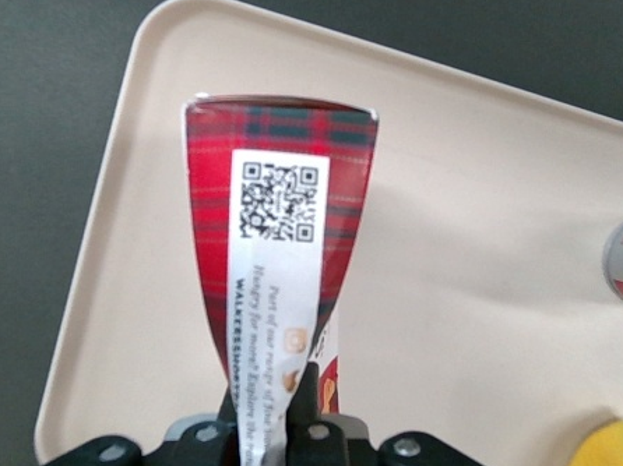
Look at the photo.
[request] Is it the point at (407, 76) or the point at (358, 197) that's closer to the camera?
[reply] The point at (358, 197) is nearer the lens.
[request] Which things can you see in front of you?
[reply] Tartan box, tray, yellow object, partly visible can-like object, gripper
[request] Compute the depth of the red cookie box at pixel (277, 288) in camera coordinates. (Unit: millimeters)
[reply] I'd estimate 109 millimetres.
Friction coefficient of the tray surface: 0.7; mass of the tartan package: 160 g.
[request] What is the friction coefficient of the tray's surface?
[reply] The tray surface has a friction coefficient of 0.7.
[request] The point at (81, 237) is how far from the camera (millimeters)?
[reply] Approximately 283 millimetres.
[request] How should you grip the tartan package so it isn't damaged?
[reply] Gently, without crushing its sides
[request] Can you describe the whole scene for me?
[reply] A red tartan package with a QR code on a white label is at the gripper, above a pale cream tray. The tray rests on a dark surface. A yellow object and a silvery rounded object are partly visible at the right edge.
